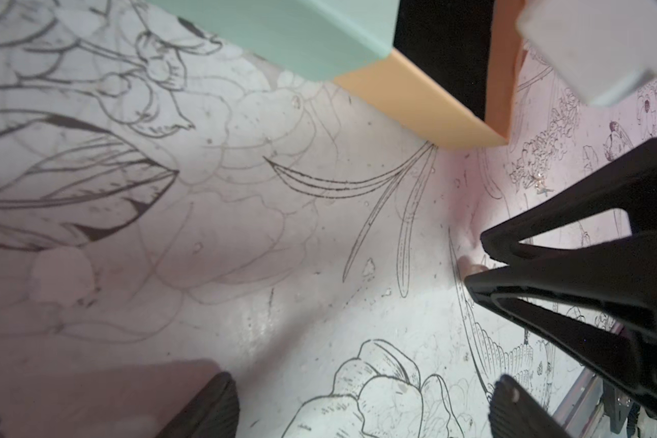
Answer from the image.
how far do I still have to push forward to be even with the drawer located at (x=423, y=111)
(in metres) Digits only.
0.059
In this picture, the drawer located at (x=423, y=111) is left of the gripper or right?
right
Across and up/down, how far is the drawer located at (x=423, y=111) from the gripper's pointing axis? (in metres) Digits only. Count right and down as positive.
0.020, -0.060
